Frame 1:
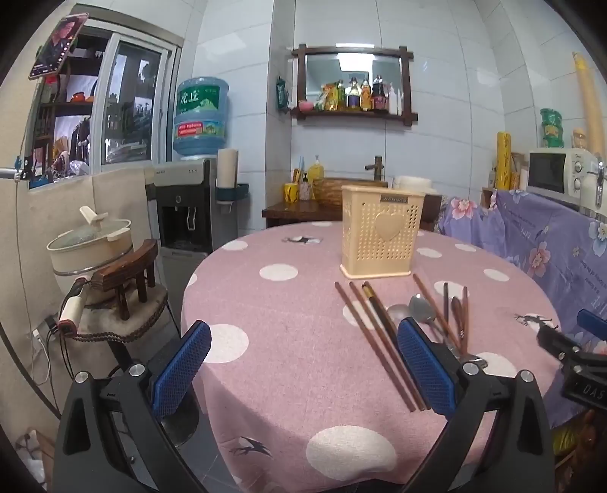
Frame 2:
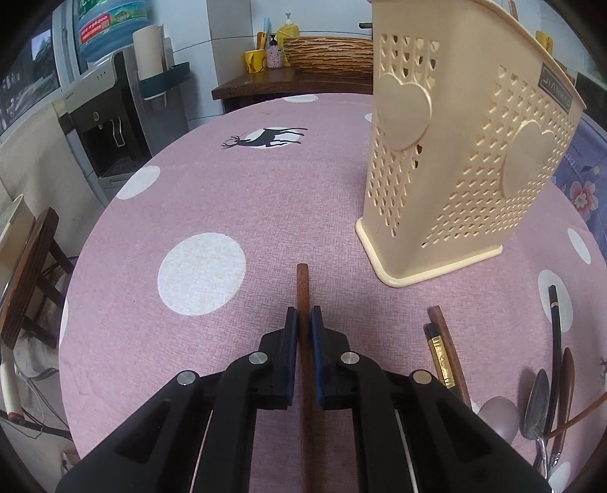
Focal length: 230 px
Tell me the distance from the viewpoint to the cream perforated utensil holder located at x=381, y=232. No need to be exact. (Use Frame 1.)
It's roughly 15in from the lens.
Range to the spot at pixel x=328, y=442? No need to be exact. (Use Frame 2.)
It's roughly 3in from the lens.
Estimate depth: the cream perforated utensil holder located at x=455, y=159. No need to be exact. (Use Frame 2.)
I'd estimate 3in.
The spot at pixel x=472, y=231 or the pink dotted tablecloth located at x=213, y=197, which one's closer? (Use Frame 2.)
The spot at pixel x=472, y=231 is nearer the lens.
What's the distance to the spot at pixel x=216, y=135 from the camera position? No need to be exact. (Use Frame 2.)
11in.
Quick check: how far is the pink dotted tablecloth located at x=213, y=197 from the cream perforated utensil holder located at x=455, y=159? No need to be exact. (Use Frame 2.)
About 8in, straight-line.
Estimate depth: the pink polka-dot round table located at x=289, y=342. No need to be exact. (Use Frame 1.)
Estimated at 10in.
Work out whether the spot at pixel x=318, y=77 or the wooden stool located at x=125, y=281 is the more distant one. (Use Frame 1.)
My answer is the spot at pixel x=318, y=77.
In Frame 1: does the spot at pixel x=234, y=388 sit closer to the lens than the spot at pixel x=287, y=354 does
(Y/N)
Y
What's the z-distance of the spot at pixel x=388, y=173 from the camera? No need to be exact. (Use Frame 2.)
The spot at pixel x=388, y=173 sits about 4in away.
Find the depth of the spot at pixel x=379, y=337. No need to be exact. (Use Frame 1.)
It's about 10in away.
